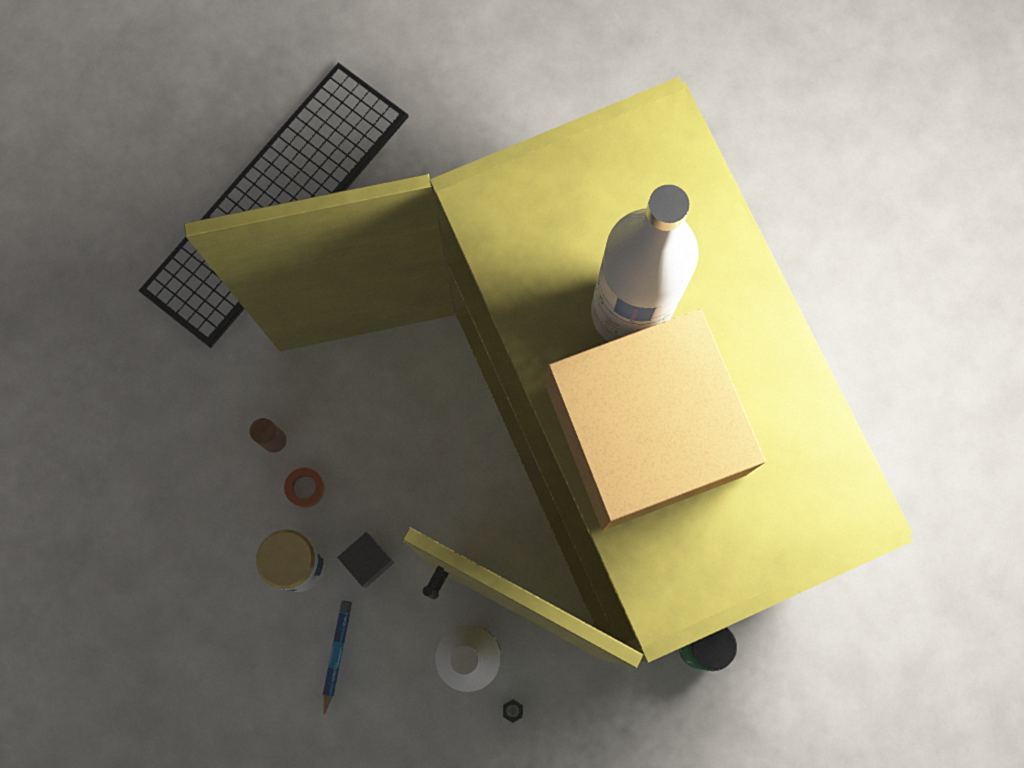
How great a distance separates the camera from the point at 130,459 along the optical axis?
1.671 meters

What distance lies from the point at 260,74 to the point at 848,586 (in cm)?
109.3

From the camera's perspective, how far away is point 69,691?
161.0 cm

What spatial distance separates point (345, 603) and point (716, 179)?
75.9 centimetres

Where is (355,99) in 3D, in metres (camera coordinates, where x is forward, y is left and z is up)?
(1.758, 0.223, 0.406)

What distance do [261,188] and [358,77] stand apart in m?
0.215

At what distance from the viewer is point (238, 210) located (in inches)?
67.91

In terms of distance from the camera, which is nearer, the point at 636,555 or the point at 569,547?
the point at 636,555

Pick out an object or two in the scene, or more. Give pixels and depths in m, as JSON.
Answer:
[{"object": "marker", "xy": [336, 653], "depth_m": 1.605}, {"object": "box", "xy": [652, 419], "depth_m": 1.074}]

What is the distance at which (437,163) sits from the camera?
5.764 ft

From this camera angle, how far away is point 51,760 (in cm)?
159.3

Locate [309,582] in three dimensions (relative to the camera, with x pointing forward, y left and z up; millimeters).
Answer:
(1571, 258, -253)

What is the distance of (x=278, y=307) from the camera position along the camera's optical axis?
4.921 ft

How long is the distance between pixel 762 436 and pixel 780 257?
2.033 ft

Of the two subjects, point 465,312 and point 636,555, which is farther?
point 465,312

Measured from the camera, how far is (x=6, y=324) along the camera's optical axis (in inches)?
67.29

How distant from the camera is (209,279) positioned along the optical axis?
67.11 inches
